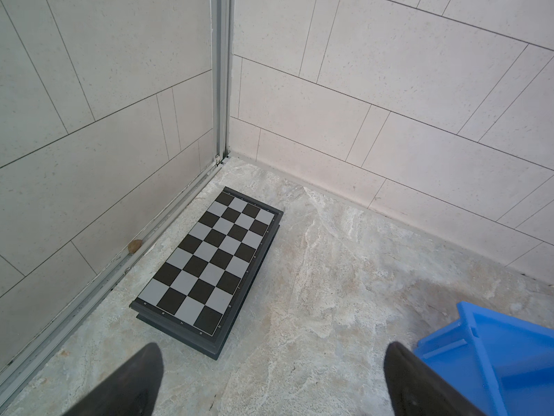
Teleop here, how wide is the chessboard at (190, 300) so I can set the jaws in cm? My estimate is 12cm.
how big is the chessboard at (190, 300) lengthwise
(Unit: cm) Estimated 23cm.
